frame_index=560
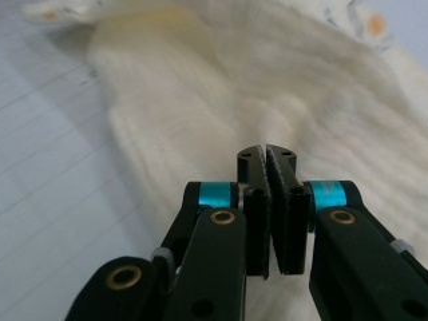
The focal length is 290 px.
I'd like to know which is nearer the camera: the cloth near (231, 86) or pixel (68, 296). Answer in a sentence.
In the depth comparison of the cloth near (231, 86) and pixel (68, 296), the closer one is pixel (68, 296).
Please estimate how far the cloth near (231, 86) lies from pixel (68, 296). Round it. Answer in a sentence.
Pixel (68, 296) lies at a distance from the cloth near (231, 86) of about 12 cm.
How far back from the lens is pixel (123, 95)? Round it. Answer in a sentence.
Pixel (123, 95) lies at roughly 16 cm from the camera.
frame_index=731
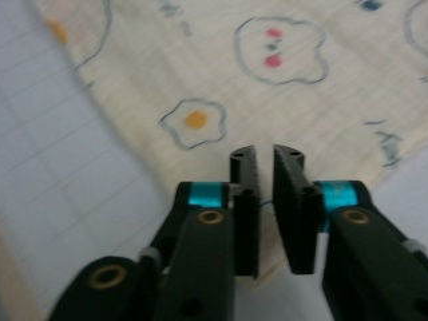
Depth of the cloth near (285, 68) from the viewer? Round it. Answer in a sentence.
The cloth near (285, 68) appears at a camera distance of 15 cm.
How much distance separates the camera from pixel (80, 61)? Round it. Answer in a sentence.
From the lens, pixel (80, 61) is about 16 cm away.
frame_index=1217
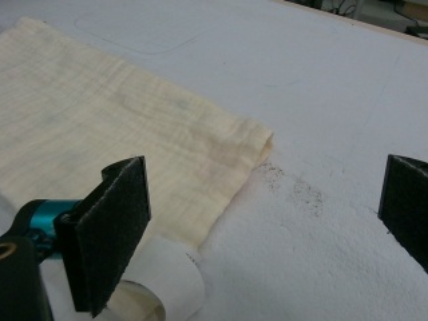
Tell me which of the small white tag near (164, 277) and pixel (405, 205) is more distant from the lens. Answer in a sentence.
Between the small white tag near (164, 277) and pixel (405, 205), the more distant from the lens is the small white tag near (164, 277).
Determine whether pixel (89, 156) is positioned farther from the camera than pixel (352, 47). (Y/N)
N
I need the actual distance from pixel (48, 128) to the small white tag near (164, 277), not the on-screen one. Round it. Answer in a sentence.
The distance of pixel (48, 128) from the small white tag near (164, 277) is about 15 cm.
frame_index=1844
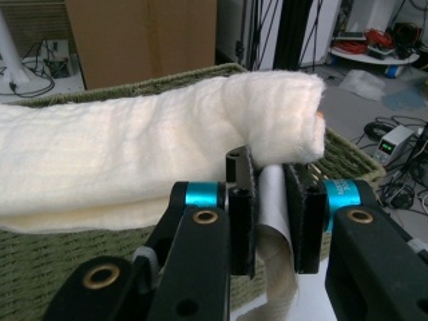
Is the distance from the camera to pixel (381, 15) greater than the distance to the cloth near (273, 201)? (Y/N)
Y
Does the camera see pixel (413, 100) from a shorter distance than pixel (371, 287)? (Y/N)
N
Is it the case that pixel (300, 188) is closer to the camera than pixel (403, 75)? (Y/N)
Y
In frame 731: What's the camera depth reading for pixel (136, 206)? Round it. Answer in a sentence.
From the look of it, pixel (136, 206) is 12 cm from the camera.
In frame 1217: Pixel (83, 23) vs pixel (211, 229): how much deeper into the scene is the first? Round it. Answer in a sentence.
Behind pixel (211, 229), at a greater camera distance, sits pixel (83, 23), by 19 cm.
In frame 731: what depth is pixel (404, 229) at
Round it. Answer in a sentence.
The camera depth at pixel (404, 229) is 11 cm.
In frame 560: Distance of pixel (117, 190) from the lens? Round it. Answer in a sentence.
The estimated depth of pixel (117, 190) from the camera is 14 cm.
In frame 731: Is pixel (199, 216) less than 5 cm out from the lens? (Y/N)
N
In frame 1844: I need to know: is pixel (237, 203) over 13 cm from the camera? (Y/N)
N
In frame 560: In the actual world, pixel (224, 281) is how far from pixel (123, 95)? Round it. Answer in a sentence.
Pixel (123, 95) lies at a distance from pixel (224, 281) of about 13 cm.
